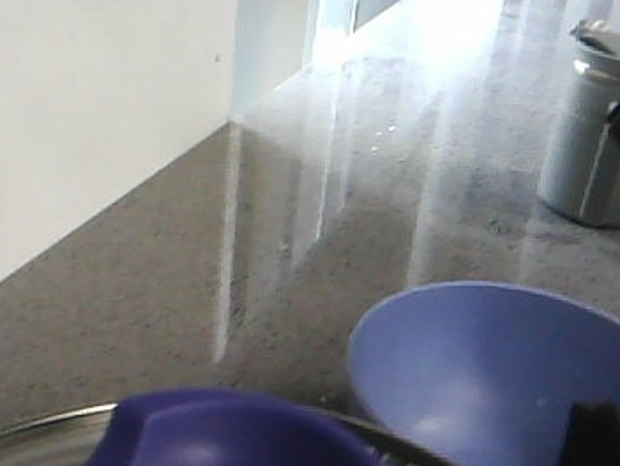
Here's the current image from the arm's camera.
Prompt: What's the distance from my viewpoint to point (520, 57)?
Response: Point (520, 57) sits about 1.035 m away.

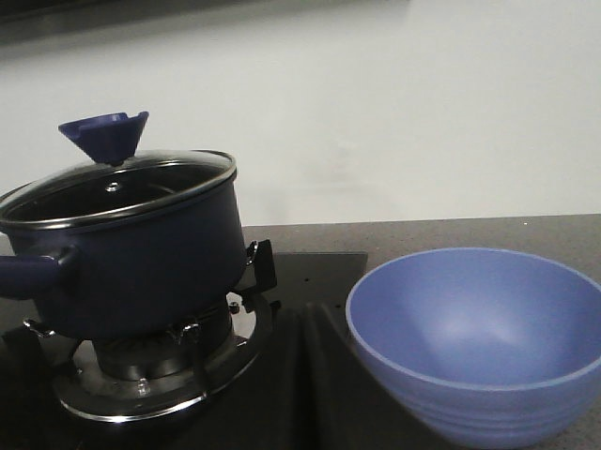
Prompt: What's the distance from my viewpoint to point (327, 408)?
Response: Point (327, 408) sits about 0.071 m away.

